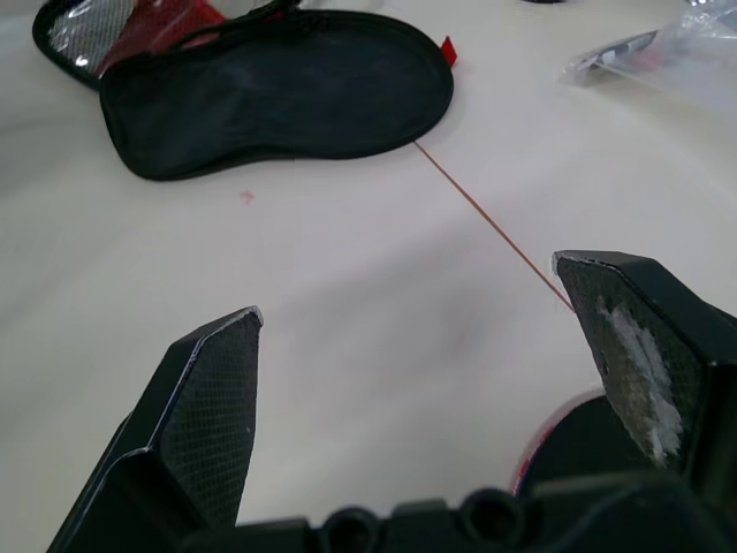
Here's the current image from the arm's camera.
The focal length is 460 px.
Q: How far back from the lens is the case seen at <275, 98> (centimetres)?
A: 35.3 centimetres
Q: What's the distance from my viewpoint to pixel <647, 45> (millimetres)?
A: 386 millimetres
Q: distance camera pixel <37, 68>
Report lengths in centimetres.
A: 33.4 centimetres
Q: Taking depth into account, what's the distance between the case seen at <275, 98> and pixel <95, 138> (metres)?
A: 0.132 metres
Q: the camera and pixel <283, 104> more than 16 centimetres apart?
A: Yes
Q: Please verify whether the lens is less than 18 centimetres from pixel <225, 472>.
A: Yes
